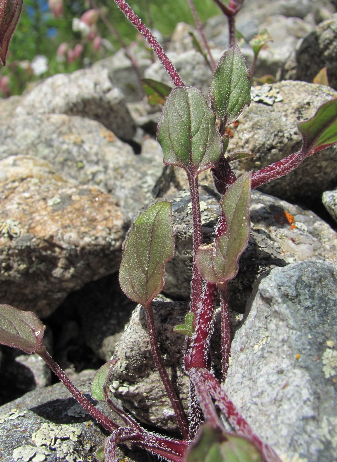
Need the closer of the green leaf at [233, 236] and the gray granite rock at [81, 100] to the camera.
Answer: the green leaf
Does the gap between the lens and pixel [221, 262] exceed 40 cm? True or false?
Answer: false
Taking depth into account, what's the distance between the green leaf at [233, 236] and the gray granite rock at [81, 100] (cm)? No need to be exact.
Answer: 19 cm
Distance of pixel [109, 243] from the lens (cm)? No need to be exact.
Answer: 22 cm
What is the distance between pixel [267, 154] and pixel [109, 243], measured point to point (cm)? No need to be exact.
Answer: 7 cm
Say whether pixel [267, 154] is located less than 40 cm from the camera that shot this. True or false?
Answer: true
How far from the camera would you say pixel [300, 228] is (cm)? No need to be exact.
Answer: 20 cm
